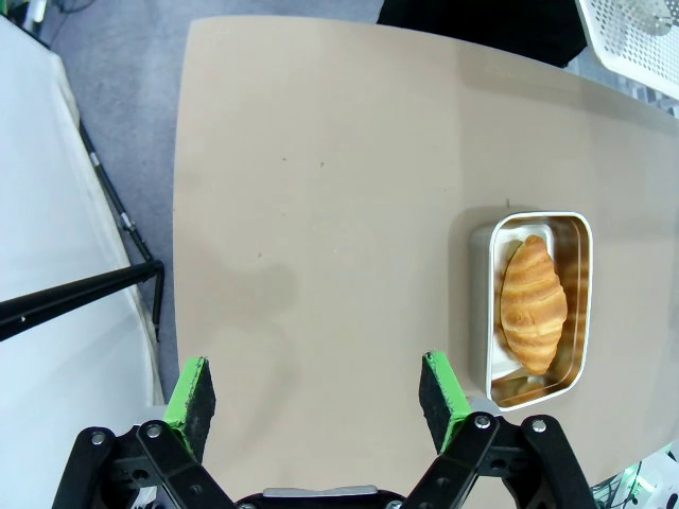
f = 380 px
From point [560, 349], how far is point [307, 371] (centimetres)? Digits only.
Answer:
26.9
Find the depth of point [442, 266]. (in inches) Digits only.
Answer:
14.0
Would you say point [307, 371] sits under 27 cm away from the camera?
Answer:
nope
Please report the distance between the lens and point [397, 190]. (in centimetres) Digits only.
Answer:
34.2
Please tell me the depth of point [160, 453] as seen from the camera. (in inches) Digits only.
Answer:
3.2
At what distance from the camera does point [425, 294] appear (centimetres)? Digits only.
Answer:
35.5
